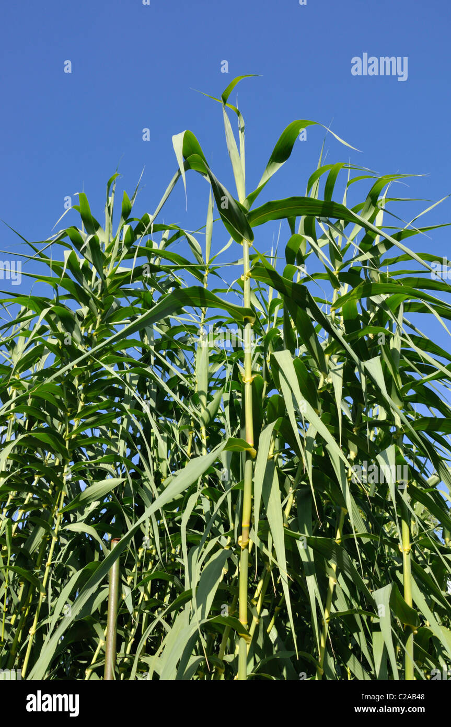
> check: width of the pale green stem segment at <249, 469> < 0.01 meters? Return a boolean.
False
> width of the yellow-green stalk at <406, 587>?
Approximately 0.03 meters
